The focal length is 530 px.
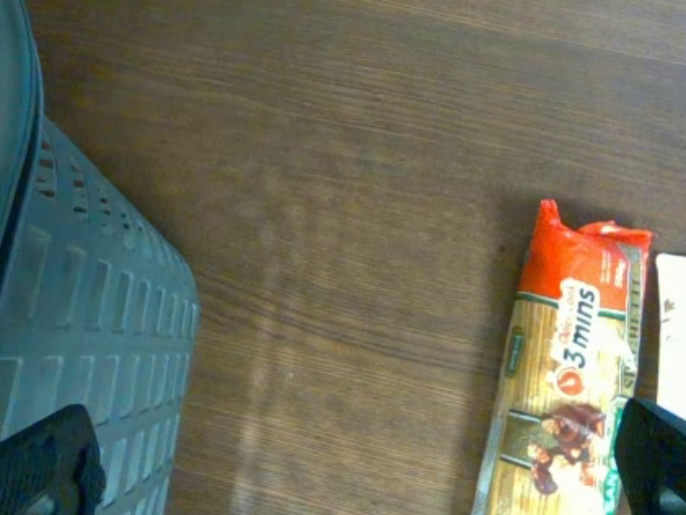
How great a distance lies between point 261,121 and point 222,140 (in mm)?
34

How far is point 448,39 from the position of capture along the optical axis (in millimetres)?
421

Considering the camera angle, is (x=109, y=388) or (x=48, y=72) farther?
(x=48, y=72)

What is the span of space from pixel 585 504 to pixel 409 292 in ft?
0.56

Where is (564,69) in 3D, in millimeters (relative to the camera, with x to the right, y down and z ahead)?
(176, -149, 408)

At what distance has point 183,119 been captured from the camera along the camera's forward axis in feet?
1.39

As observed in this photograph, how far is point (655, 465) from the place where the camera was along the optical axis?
8.3 centimetres

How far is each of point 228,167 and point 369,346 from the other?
17.4cm

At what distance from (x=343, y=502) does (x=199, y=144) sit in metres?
0.28

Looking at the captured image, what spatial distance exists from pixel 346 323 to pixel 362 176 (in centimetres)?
11.1

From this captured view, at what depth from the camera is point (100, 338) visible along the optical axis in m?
0.21

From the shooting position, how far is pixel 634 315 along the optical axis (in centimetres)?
33.0

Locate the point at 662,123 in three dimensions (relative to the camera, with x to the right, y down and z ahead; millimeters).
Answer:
(246, -103, 393)

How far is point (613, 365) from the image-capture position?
0.32 m

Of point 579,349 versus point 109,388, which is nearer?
point 109,388

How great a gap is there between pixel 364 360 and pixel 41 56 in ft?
1.21

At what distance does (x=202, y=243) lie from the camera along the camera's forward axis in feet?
1.31

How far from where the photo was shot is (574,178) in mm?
390

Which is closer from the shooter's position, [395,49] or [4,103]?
[4,103]

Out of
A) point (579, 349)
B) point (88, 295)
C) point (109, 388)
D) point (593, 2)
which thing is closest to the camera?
point (88, 295)

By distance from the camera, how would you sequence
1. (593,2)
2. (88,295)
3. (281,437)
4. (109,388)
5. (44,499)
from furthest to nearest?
1. (593,2)
2. (281,437)
3. (109,388)
4. (88,295)
5. (44,499)

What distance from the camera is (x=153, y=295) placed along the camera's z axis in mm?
278

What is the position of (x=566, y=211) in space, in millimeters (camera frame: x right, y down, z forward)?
(165, -34, 385)
